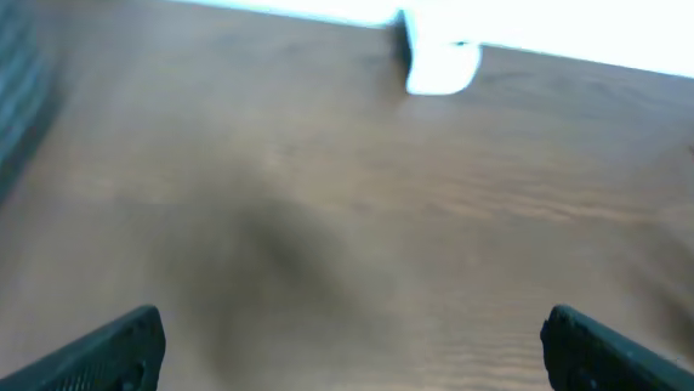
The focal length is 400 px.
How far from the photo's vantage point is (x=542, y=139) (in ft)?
1.80

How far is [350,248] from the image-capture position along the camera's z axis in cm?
38.6

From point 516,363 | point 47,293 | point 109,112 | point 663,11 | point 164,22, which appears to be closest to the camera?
point 47,293

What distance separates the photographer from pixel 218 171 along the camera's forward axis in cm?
40.0

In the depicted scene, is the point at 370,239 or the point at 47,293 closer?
the point at 47,293

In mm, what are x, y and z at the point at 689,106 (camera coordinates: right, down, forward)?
(622, -162, 699)

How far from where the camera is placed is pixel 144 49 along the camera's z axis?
0.47 metres

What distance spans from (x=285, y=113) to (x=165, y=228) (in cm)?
19.0

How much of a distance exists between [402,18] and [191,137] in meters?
0.37

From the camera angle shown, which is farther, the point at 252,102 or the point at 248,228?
the point at 252,102

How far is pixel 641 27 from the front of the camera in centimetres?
66.0

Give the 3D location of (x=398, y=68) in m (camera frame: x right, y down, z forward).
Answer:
(0.074, -0.181, 0.560)

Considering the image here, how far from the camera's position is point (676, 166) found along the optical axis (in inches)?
23.03

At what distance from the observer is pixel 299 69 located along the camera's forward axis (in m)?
0.51

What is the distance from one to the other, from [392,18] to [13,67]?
0.47 meters

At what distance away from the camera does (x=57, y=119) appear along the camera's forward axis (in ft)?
1.28

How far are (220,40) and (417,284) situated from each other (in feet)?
1.28

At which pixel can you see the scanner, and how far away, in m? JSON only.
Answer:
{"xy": [438, 49], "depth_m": 0.493}
